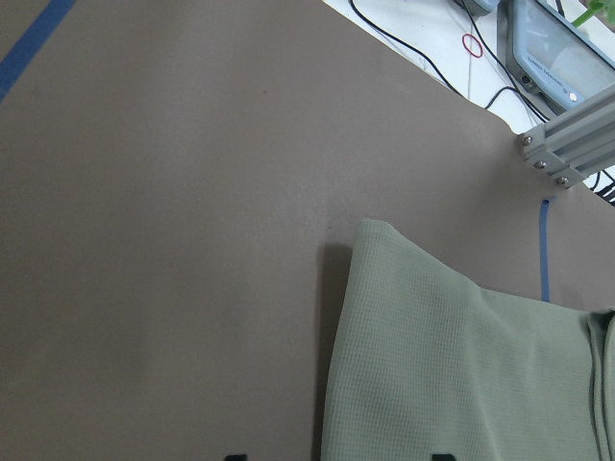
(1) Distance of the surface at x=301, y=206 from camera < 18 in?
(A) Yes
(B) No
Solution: A
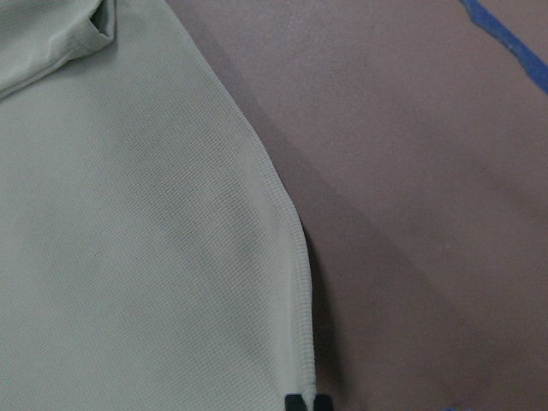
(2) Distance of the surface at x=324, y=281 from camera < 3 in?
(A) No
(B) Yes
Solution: A
